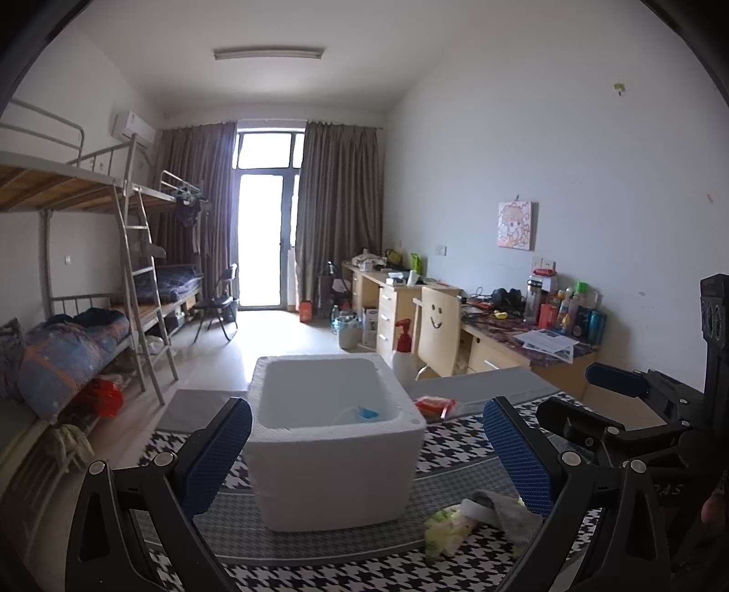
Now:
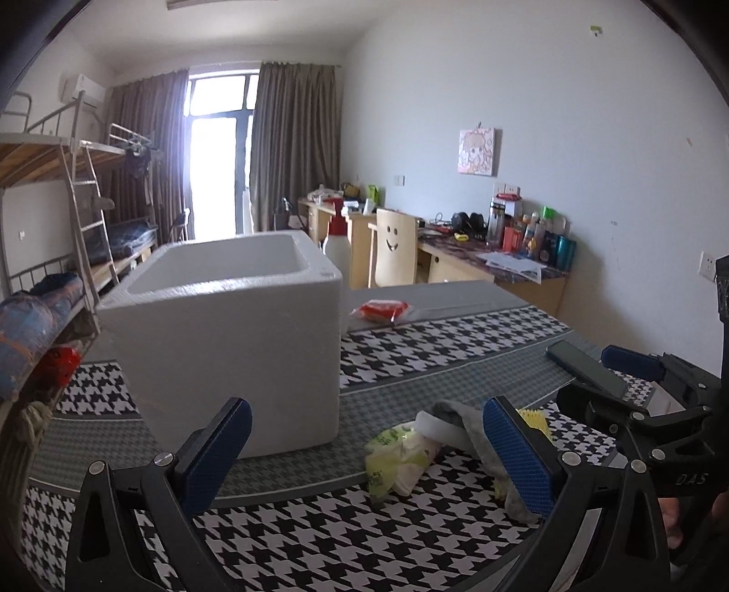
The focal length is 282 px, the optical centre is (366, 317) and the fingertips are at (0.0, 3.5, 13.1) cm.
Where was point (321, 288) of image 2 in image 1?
[412, 433]
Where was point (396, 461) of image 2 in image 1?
[446, 533]
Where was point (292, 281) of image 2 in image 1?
[393, 429]
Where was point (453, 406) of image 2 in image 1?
[488, 494]
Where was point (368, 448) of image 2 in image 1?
[427, 524]
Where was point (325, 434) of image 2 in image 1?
[394, 514]
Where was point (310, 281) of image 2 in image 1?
[406, 430]
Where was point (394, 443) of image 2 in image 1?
[445, 521]
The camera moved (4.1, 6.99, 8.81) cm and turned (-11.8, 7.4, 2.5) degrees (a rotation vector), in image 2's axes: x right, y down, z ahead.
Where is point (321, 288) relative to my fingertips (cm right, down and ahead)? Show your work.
In image 1: (412, 433)
Lens distortion: too large to triangulate
Depth ≈ 16.8 cm
Right of the camera = (x − centre x) × depth ÷ focal length = (321 − 366) × 16.8 ÷ 282 = -2.7 cm
Down from the camera = (y − centre y) × depth ÷ focal length = (288 − 317) × 16.8 ÷ 282 = -1.7 cm
Offset = (right, down, depth) − fingertips = (-2.7, -1.7, 16.8) − (0.0, 3.5, 13.1) = (-2.7, -5.2, 3.7) cm
Between the fingers? no
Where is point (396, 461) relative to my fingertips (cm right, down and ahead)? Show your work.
In image 1: (446, 533)
Lens distortion: too large to triangulate
Depth ≈ 20.0 cm
Right of the camera ≈ 2.3 cm
Down from the camera ≈ 11.4 cm
Offset = (right, down, depth) − fingertips = (2.3, 11.4, 20.0) − (0.0, 3.5, 13.1) = (2.3, 7.9, 6.9) cm
Between the fingers? no
